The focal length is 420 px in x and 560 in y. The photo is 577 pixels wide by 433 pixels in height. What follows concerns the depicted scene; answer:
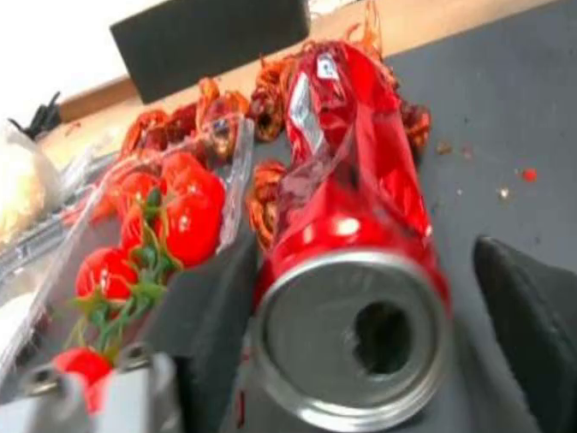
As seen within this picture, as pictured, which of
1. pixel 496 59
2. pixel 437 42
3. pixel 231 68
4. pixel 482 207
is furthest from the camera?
pixel 231 68

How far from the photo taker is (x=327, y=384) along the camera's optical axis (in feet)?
0.39

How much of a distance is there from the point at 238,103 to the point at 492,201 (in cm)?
20.8

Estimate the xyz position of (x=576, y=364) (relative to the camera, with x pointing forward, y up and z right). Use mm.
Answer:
(72, -21, 55)

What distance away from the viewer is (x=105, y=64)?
63.0 centimetres

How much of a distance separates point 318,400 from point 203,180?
0.448 ft

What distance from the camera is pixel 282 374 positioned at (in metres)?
0.12

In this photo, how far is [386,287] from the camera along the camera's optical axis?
0.332 feet

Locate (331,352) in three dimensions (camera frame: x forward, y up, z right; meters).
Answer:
(0.112, -0.028, 0.012)

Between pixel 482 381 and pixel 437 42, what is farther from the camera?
pixel 437 42

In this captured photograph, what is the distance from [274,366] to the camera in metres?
0.12

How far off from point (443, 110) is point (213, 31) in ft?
1.11

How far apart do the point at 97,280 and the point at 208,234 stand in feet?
0.18

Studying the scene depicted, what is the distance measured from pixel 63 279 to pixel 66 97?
18.66 inches

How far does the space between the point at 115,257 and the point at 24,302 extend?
0.10 metres

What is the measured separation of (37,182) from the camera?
36.0 cm

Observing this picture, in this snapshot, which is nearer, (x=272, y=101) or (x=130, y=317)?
(x=130, y=317)

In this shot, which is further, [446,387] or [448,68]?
[448,68]

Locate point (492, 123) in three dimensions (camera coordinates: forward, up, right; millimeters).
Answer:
(222, 39, 115)

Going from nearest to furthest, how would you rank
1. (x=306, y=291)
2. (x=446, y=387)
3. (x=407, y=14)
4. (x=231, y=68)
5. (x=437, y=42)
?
(x=306, y=291), (x=446, y=387), (x=437, y=42), (x=407, y=14), (x=231, y=68)

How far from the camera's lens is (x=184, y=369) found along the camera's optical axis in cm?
8.2

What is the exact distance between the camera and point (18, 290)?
0.938 feet

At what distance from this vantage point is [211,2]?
497 millimetres
